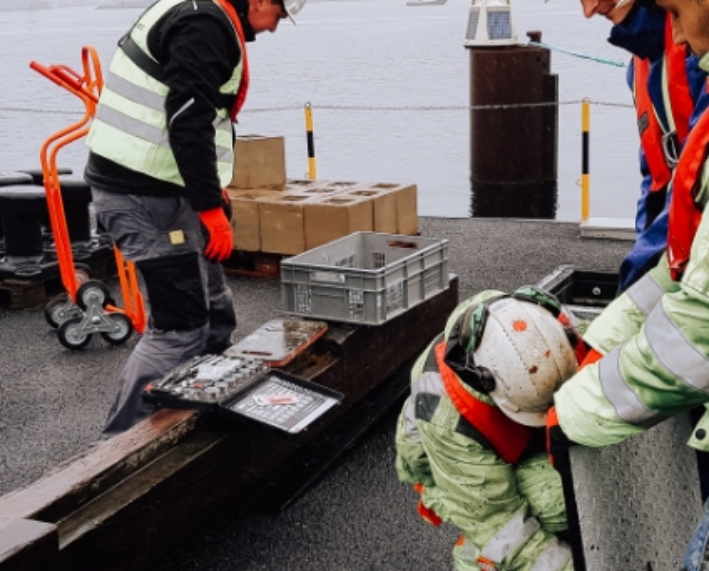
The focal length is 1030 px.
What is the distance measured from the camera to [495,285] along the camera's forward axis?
6.59m

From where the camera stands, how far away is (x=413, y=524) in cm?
362

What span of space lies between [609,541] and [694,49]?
3.26ft

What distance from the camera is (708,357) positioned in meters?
1.54

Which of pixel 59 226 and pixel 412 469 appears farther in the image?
pixel 59 226

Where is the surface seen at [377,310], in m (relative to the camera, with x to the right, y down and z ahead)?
(0.09, 0.10, 4.16)

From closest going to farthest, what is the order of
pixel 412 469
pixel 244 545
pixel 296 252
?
pixel 412 469
pixel 244 545
pixel 296 252

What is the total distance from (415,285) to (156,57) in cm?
143

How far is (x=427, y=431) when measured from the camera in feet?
9.10

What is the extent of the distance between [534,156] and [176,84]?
8082mm

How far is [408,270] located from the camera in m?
4.41

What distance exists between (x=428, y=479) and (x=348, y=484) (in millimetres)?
1023

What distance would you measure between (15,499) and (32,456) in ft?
5.16

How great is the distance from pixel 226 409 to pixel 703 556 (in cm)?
203

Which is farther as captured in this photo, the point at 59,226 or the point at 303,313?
the point at 59,226

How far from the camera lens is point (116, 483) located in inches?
126

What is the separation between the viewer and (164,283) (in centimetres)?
415

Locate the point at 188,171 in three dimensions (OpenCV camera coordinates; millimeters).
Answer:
(-625, -430, 3973)

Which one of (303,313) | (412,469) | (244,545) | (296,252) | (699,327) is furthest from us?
(296,252)

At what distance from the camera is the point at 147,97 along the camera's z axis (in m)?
4.02

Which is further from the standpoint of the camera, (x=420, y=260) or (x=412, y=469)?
(x=420, y=260)

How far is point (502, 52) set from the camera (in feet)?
36.3

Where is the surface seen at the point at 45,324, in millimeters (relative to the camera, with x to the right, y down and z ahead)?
(-1817, 230, 6272)
